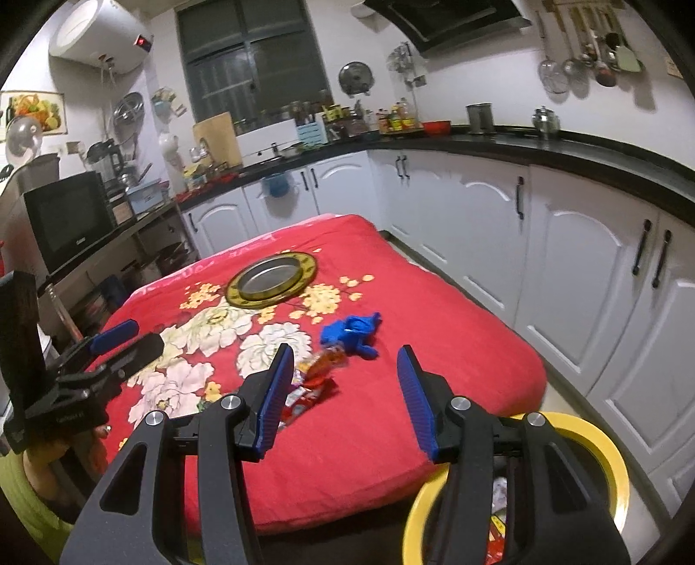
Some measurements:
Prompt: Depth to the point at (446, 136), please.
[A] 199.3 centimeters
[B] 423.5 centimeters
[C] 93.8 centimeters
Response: C

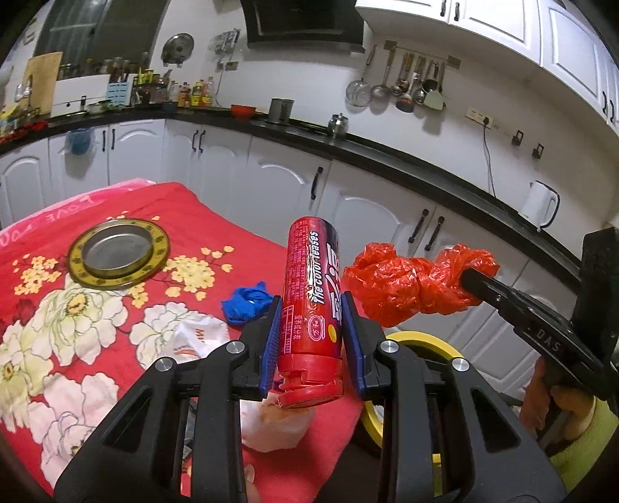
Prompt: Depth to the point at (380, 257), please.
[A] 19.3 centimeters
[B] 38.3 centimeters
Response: A

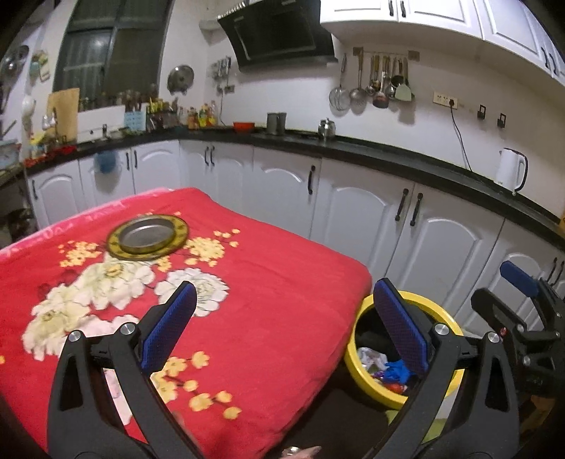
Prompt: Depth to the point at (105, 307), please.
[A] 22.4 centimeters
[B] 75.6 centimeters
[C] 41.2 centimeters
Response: A

